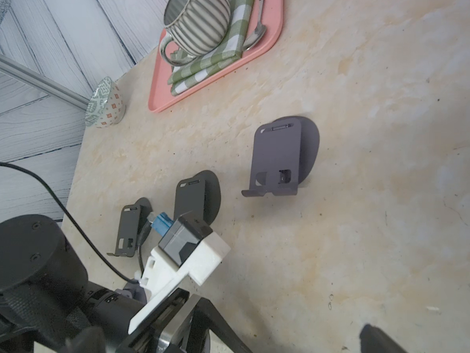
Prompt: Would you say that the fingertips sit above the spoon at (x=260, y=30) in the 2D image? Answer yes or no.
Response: no

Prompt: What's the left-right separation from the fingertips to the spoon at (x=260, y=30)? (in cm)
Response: 3.5 centimetres to the right

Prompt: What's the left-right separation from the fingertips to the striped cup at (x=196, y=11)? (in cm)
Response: 5.4 centimetres to the left

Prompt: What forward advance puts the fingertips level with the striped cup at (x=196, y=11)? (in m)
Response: 0.370 metres

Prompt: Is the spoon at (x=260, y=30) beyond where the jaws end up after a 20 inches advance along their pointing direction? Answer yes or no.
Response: no

